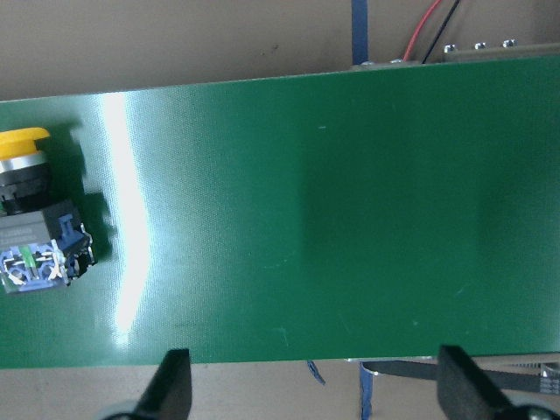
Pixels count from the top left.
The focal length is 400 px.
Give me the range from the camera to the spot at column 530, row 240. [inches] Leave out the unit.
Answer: 8.1
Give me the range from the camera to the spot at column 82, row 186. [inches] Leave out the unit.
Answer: 8.5
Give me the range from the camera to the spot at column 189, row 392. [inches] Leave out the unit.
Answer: 5.7
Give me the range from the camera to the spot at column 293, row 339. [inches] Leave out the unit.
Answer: 8.7
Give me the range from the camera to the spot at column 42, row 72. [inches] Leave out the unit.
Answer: 10.8
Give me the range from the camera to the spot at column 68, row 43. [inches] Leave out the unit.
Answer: 10.7
